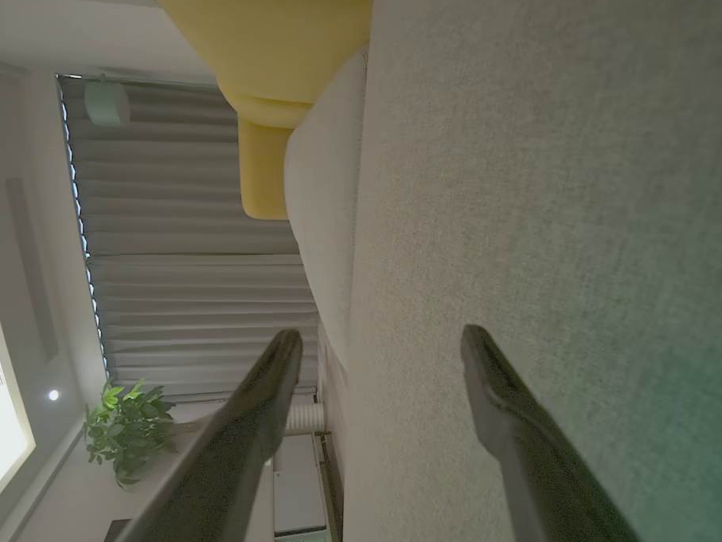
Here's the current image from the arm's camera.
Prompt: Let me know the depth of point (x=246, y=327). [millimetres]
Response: approx. 3956 millimetres

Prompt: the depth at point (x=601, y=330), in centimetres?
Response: approx. 10.7 centimetres

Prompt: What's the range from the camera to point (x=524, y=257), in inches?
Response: approx. 5.4 inches

